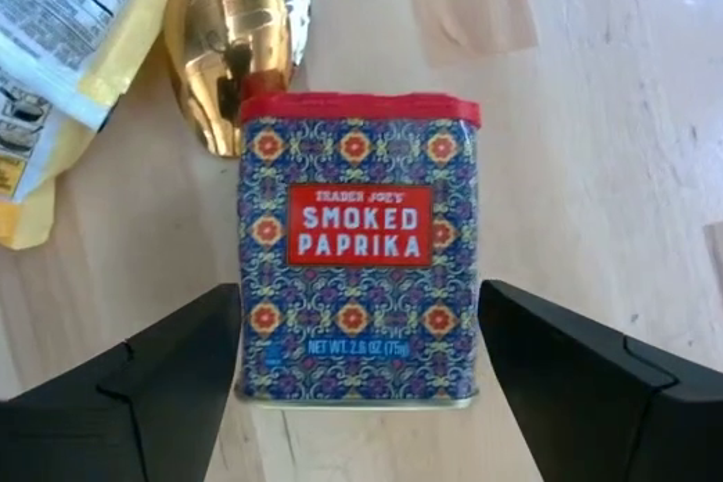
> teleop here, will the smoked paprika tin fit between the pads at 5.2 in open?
Yes
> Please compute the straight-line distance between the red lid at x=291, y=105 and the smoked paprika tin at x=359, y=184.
I'd say 1.0 in.
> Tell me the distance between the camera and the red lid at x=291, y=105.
Maybe 4.4 in.
